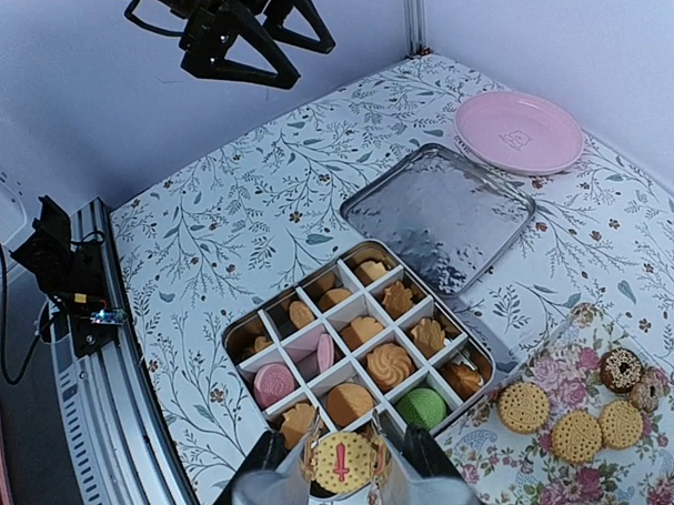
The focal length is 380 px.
How far is the point at (395, 303) from me, looking through this camera?
Options: 8 in | 14 in
Answer: 14 in
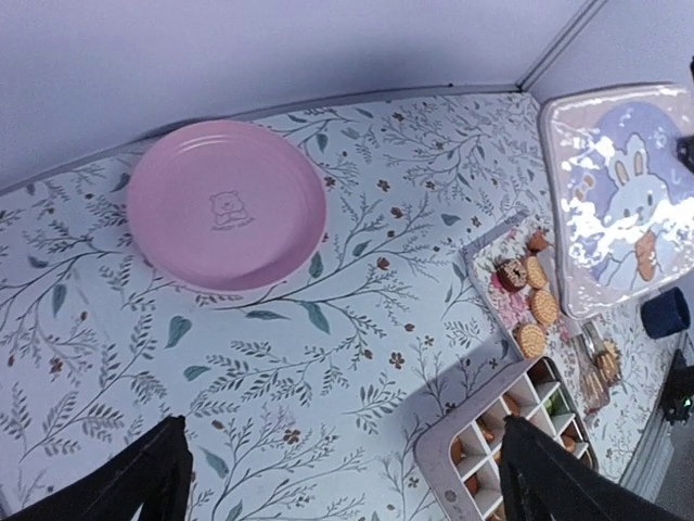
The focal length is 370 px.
How far is the point at (198, 132) from me, looking through this camera?
Options: 9 in | 3 in | 5 in | 14 in
Answer: 14 in
